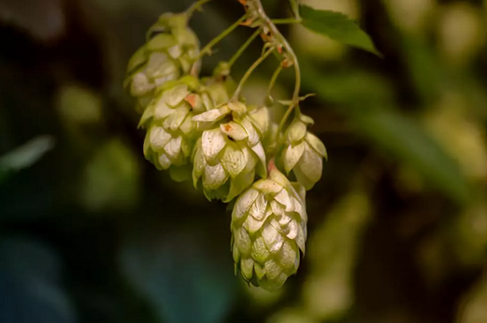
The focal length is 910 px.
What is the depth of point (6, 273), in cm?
39.2
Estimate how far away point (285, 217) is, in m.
0.271
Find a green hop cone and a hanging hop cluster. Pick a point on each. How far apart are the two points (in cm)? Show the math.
Green hop cone: at (269, 231), depth ~ 27.3 cm
Hanging hop cluster: at (226, 149), depth ~ 26.8 cm
Offset across the image ~ 2.8 cm
Depth offset = 27.3 - 26.8 = 0.5 cm
Total distance = sqrt(offset across the image**2 + depth offset**2) = sqrt(2.8**2 + 0.5**2) = 2.8 cm
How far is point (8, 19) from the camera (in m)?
0.381
